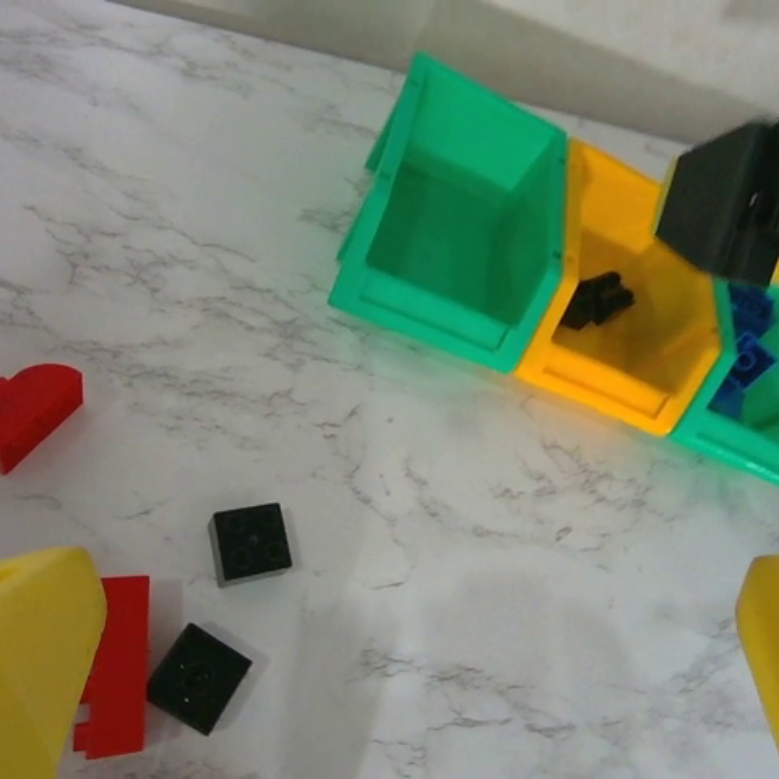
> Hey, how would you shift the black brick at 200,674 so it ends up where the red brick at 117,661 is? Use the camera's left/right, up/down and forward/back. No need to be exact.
25 millimeters to the left, then 14 millimeters up, then 19 millimeters back.
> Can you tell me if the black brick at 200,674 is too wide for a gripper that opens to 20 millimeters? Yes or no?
Yes.
